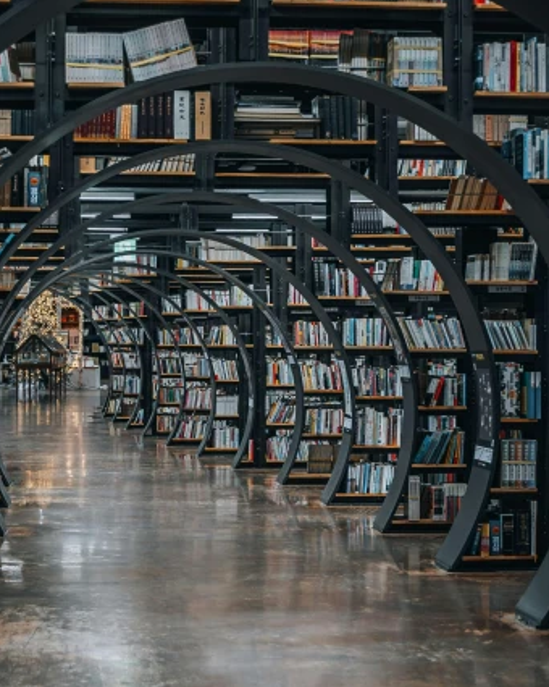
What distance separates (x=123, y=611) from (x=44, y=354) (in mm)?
33960

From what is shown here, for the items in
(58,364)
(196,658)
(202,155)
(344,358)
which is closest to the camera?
(196,658)

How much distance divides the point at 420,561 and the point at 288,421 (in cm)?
769

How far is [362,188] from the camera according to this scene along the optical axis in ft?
28.4

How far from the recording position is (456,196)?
378 inches

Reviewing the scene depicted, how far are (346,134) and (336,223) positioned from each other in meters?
3.47

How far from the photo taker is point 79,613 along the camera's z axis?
7265 mm

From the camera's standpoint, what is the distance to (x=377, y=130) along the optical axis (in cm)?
872

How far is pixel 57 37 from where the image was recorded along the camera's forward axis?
22.1 ft

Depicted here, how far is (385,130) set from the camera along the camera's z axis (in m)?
8.73

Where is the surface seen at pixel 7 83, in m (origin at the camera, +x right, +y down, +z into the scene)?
(-1.44, -1.40, 7.04)

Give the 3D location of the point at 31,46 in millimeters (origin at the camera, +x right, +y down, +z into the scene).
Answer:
(-1432, -1747, 7693)

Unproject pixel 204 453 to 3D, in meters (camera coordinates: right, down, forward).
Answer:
(-1.04, 1.63, 19.16)

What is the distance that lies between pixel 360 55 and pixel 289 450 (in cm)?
793

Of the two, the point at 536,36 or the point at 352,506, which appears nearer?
the point at 536,36

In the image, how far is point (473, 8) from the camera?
7.25 m

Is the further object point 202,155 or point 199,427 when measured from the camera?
point 199,427

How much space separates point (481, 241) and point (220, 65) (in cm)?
430

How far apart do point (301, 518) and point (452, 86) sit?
5.65 metres

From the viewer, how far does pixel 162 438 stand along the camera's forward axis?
22593 mm

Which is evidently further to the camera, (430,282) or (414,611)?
(430,282)

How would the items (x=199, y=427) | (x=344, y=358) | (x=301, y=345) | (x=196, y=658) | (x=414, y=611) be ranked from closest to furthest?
1. (x=196, y=658)
2. (x=414, y=611)
3. (x=344, y=358)
4. (x=301, y=345)
5. (x=199, y=427)

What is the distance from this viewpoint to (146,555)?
953cm
